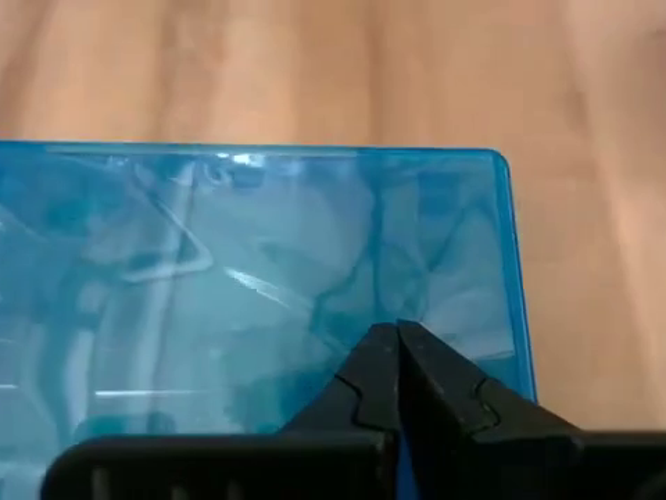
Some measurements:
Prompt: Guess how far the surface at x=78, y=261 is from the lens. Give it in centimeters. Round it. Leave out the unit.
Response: 12

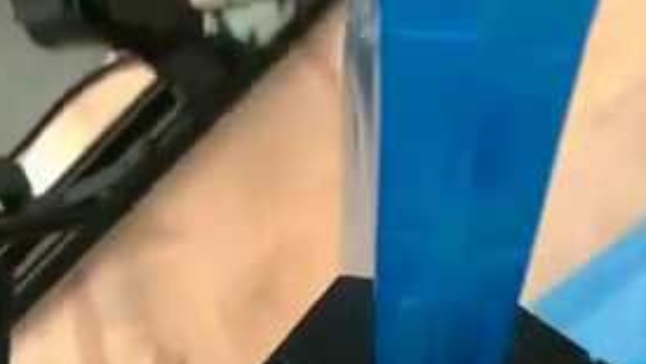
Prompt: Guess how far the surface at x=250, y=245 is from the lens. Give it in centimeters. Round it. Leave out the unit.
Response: 48

